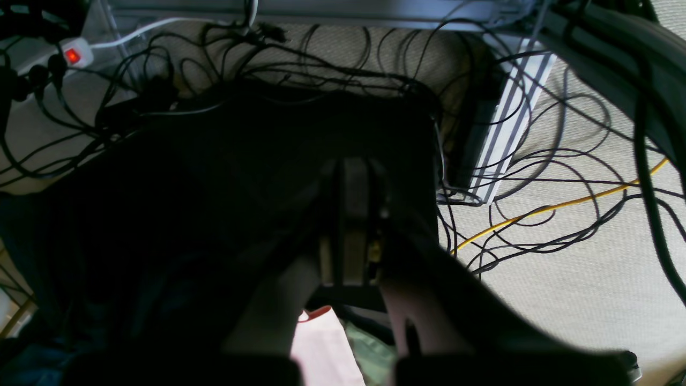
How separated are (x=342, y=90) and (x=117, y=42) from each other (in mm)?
454

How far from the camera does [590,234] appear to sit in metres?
0.703

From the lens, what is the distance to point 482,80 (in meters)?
0.523

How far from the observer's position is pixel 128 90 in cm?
64.6

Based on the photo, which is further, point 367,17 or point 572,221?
point 572,221

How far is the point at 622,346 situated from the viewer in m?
0.876

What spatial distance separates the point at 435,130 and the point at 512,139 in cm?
13.8

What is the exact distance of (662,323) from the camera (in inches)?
31.44

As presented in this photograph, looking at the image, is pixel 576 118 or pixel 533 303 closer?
pixel 576 118

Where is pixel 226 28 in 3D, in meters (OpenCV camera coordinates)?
(-0.241, -0.331, 0.573)

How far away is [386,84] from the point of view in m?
0.598

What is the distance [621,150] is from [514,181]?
19.9 cm

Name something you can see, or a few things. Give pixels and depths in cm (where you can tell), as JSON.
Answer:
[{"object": "yellow cable", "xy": [581, 200]}, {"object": "red light", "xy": [72, 55], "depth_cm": 52.2}]

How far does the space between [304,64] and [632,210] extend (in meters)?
0.799

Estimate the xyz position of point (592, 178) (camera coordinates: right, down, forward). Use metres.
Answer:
(0.528, -0.038, 0.626)

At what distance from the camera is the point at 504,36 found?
44.0cm

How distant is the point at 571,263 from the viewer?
2.499 ft
